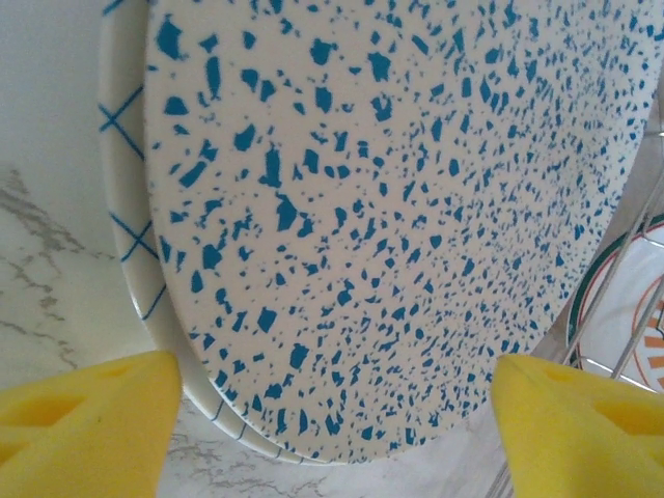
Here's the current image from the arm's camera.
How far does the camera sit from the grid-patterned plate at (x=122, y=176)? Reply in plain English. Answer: Along the camera's viewing axis, the grid-patterned plate at (x=122, y=176) is 7.3 cm out.
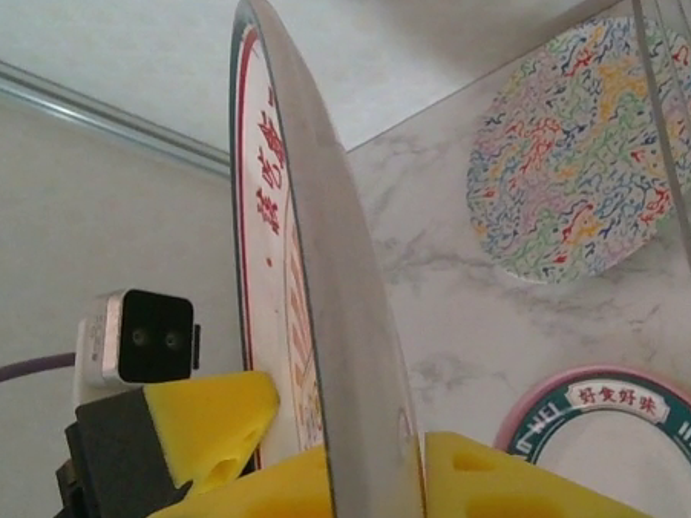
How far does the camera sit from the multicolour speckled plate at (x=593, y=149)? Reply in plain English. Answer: Along the camera's viewing axis, the multicolour speckled plate at (x=593, y=149) is 51.0 cm out.
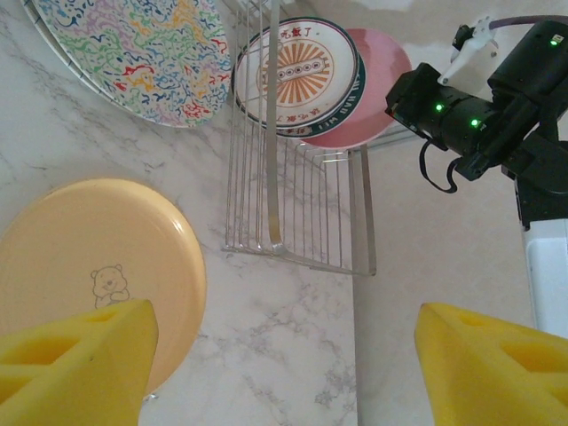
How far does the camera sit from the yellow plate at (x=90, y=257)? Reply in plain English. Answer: Along the camera's viewing axis, the yellow plate at (x=90, y=257) is 30.9 cm out.
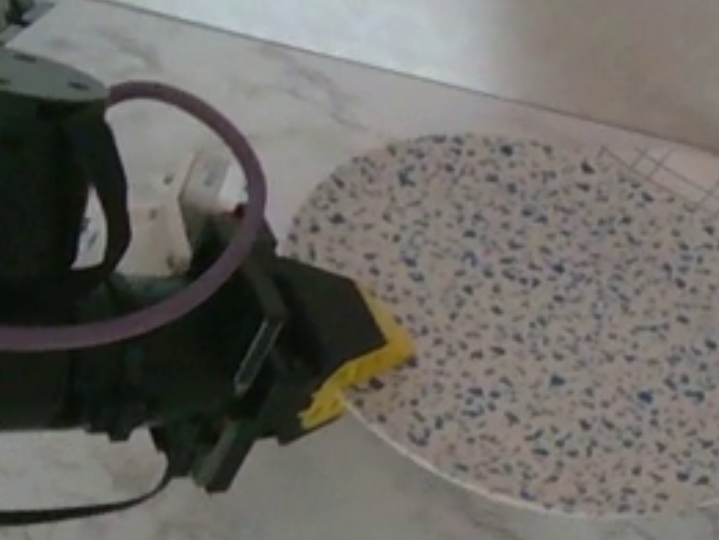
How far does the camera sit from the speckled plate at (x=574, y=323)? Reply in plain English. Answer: Along the camera's viewing axis, the speckled plate at (x=574, y=323) is 51.7 cm out.
